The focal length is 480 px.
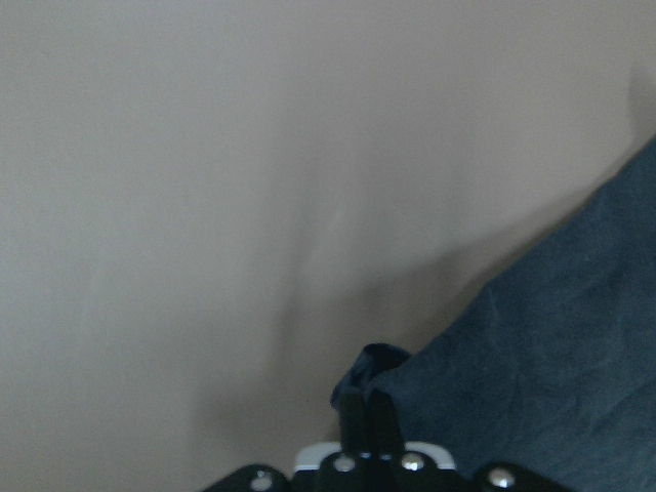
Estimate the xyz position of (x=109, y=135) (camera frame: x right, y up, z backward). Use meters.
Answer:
(-0.079, 0.041, -0.173)

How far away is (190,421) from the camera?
0.573 feet

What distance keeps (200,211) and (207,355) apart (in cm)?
5.4

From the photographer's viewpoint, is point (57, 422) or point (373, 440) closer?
point (373, 440)

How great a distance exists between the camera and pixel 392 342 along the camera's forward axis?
198 mm

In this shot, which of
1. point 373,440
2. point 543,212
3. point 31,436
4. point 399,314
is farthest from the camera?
point 543,212

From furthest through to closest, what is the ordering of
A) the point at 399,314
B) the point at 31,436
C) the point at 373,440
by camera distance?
the point at 399,314, the point at 31,436, the point at 373,440

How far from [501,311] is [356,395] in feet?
0.28

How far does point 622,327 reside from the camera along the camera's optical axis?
21.1cm

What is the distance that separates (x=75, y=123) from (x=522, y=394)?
0.660 ft

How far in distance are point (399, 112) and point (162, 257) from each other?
4.53 inches

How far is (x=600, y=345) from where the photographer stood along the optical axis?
208 millimetres

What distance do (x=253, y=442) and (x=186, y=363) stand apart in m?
0.04

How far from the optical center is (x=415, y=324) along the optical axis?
20.2 centimetres

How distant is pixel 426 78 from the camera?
211 millimetres

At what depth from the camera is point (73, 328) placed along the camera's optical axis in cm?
16.7

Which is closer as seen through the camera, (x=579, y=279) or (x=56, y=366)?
(x=56, y=366)

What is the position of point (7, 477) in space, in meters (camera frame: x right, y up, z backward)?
(-0.108, -0.077, -0.159)

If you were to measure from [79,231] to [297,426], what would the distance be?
0.11 metres

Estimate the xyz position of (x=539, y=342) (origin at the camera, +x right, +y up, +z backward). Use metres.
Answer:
(0.089, -0.040, -0.201)

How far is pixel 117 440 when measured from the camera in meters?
0.17

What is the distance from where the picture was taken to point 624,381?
211 mm

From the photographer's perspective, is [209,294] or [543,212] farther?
[543,212]
